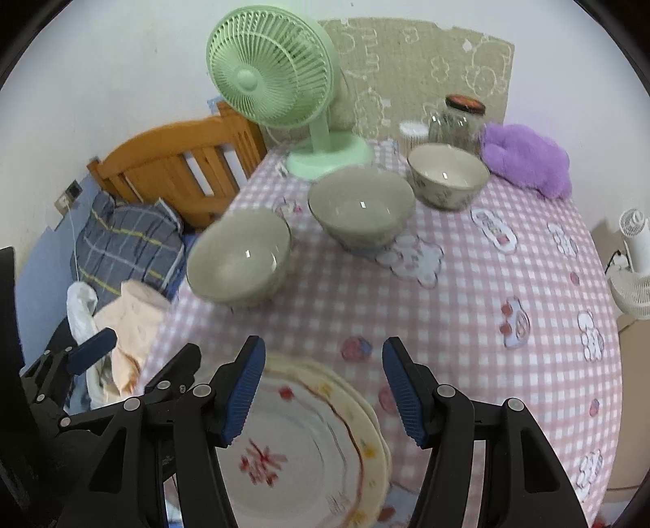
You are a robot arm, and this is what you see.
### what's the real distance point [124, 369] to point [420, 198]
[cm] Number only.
81.5

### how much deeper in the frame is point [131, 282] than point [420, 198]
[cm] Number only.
21.4

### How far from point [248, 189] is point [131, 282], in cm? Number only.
47.7

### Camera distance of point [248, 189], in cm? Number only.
43.2

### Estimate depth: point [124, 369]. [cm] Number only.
50.1

